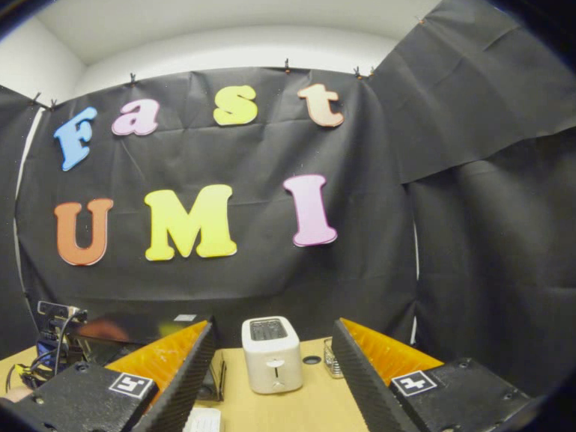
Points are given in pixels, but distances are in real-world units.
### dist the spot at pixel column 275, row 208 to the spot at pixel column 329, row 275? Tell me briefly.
approx 343 mm

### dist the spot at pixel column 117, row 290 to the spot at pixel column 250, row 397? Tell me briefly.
approx 680 mm

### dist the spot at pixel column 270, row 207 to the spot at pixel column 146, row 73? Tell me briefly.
approx 1107 mm

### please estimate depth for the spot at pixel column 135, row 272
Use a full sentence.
The spot at pixel column 135, row 272 sits about 745 mm away.

